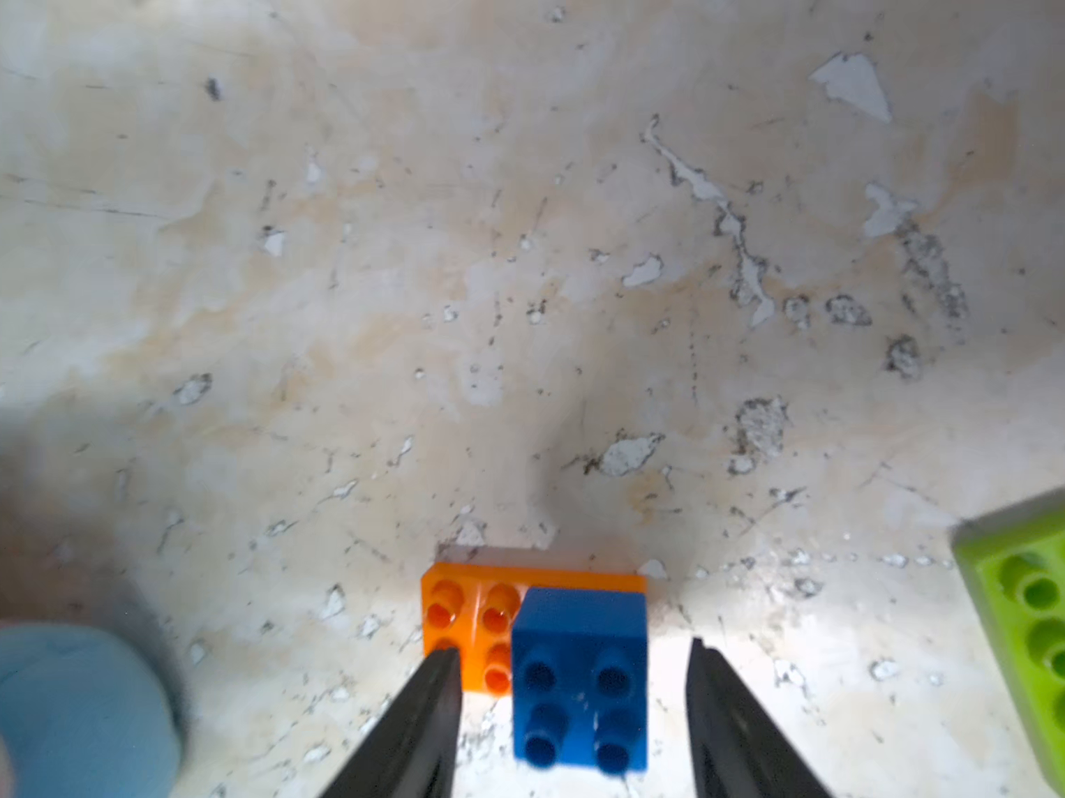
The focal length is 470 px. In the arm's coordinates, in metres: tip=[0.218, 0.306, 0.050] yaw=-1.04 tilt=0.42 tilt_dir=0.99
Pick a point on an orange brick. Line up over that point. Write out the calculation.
Orange brick: at (470, 597)
Going straight down, the gripper lands at: (567, 651)
Gap right in the image ≈ -0.030 m
Gap up in the image ≈ 0.000 m
Image right, in the arm's axes = (cos(yaw), sin(yaw)) = (cos(-1.04), sin(-1.04)) = (0.506, -0.862)
Image up, in the arm's axes = (-sin(yaw), cos(yaw)) = (0.862, 0.506)
Move = gap right × image right + gap up × image up = -0.030 × (0.506, -0.862) + 0.000 × (0.862, 0.506) = (-0.015, 0.026) m
Target = tip + move = (0.218, 0.306) + (-0.015, 0.026) = (0.203, 0.332) m
Distance to move = √((-0.015)² + 0.026²) = 0.030 m
Lined up to begin with (within 0.02 m)? 0.030 ≥ 0.02, so no
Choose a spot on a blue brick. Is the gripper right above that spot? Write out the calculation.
Blue brick: at (577, 637)
Going straight down, the gripper lands at: (567, 651)
Gap right in the image ≈ 0.002 m
Gap up in the image ≈ 0.003 m
Image right, in the arm's axes = (cos(yaw), sin(yaw)) = (cos(-1.04), sin(-1.04)) = (0.506, -0.862)
Image up, in the arm's axes = (-sin(yaw), cos(yaw)) = (0.862, 0.506)
Move = gap right × image right + gap up × image up = 0.002 × (0.506, -0.862) + 0.003 × (0.862, 0.506) = (0.004, 0.000) m
Target = tip + move = (0.218, 0.306) + (0.004, 0.000) = (0.222, 0.306) m
Distance to move = √(0.004² + 0.000²) = 0.004 m
Lined up (within 0.02 m)? 0.004 < 0.02, so yes
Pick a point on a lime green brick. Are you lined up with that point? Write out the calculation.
Lime green brick: at (1061, 588)
Going straight down, the gripper lands at: (567, 651)
Gap right in the image ≈ 0.107 m
Gap up in the image ≈ 0.014 m
Image right, in the arm's axes = (cos(yaw), sin(yaw)) = (cos(-1.04), sin(-1.04)) = (0.506, -0.862)
Image up, in the arm's axes = (-sin(yaw), cos(yaw)) = (0.862, 0.506)
Move = gap right × image right + gap up × image up = 0.107 × (0.506, -0.862) + 0.014 × (0.862, 0.506) = (0.066, -0.085) m
Target = tip + move = (0.218, 0.306) + (0.066, -0.085) = (0.284, 0.221) m
Distance to move = √(0.066² + (-0.085)²) = 0.108 m
Lined up (within 0.02 m)? 0.108 ≥ 0.02, so no
